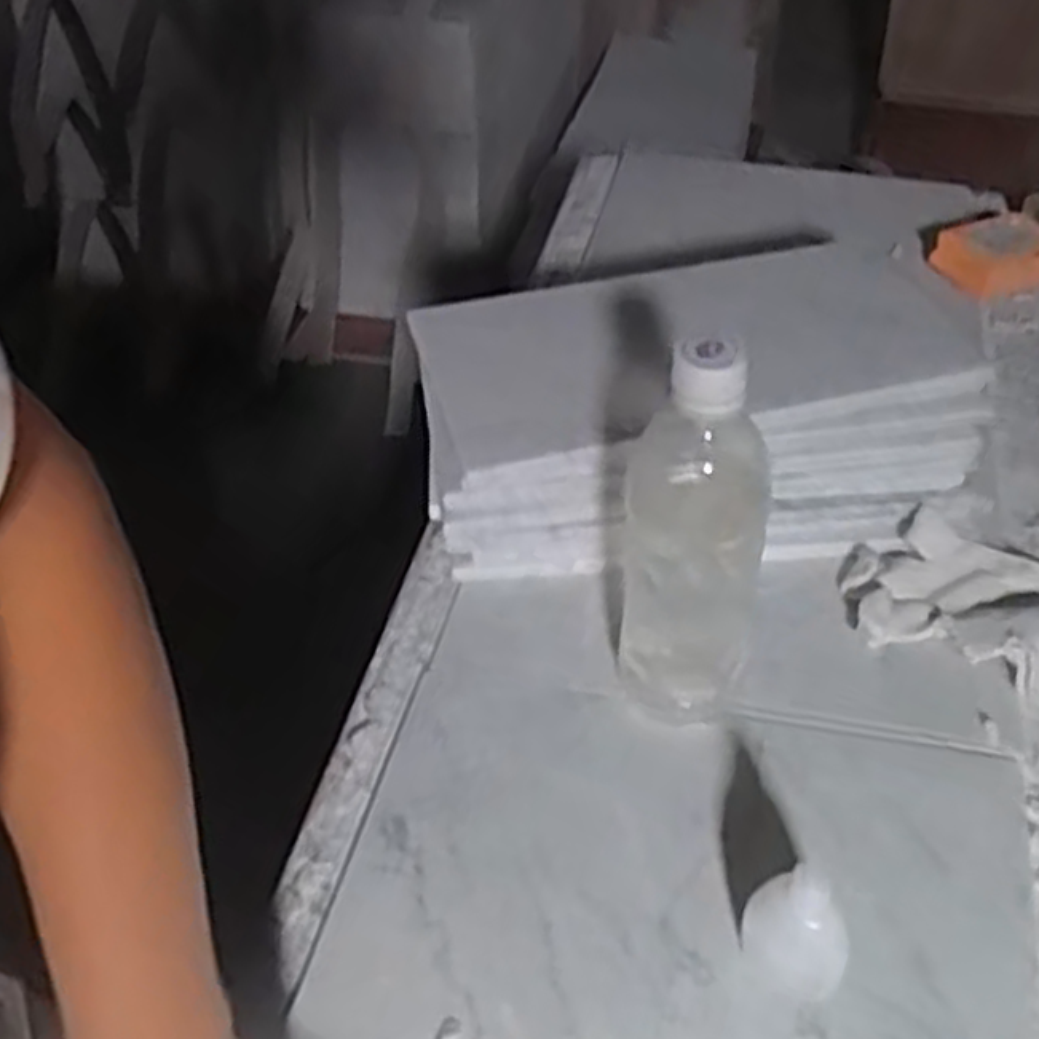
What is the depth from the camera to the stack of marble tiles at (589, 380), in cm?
67.4
